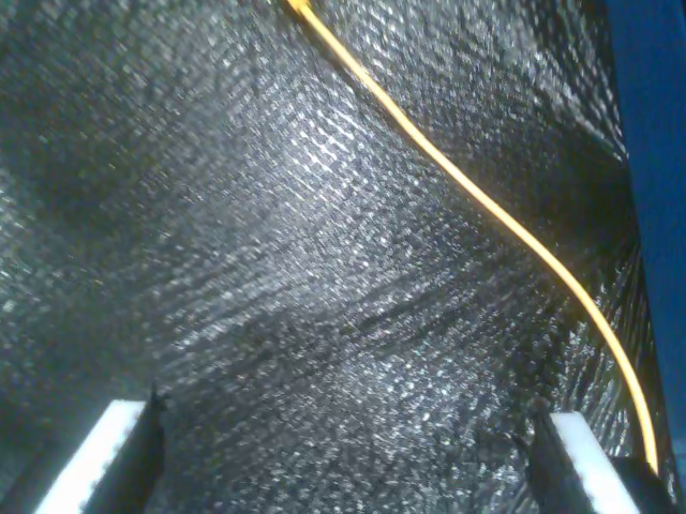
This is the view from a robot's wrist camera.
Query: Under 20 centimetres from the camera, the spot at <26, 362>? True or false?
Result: False
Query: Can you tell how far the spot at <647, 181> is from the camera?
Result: About 42.6 centimetres
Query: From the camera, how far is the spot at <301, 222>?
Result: About 42.3 centimetres
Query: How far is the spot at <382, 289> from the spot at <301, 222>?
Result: About 6.8 centimetres
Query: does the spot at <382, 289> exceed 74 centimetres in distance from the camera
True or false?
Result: False
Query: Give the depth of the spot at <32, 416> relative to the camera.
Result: About 38.8 centimetres
